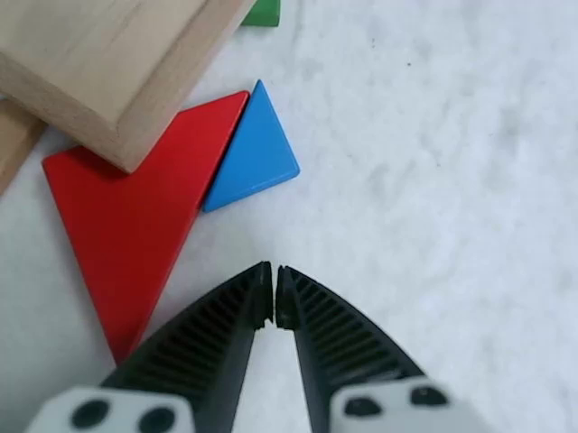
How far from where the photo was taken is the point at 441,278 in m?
0.199

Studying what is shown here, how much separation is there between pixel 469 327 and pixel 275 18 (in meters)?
0.175

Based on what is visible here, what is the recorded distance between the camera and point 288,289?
0.122 meters

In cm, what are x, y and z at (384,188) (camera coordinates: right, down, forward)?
(4.2, -1.4, 20.0)

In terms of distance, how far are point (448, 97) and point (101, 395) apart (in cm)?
19.7

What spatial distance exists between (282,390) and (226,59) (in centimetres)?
15.8

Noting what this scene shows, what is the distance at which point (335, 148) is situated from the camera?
19.9 cm

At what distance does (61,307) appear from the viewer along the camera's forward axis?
0.594ft

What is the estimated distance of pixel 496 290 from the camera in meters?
0.202

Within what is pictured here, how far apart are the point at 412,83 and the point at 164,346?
0.563 ft

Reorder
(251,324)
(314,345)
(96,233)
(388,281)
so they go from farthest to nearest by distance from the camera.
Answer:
1. (388,281)
2. (96,233)
3. (251,324)
4. (314,345)

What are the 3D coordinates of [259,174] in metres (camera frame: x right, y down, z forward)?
(-0.017, -0.019, 0.180)

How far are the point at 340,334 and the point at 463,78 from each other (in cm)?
16.5

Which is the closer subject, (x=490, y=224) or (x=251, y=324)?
(x=251, y=324)

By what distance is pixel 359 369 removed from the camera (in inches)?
3.48

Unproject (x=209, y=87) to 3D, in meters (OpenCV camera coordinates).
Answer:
(-0.042, -0.062, 0.195)

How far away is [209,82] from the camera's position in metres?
0.195

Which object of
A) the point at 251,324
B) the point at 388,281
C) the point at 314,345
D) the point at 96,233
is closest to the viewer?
the point at 314,345

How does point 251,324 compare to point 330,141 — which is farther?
point 330,141

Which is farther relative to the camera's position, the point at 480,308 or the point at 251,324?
the point at 480,308

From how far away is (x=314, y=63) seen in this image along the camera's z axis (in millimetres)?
201

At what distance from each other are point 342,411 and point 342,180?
0.137 m

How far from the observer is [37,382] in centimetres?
17.7
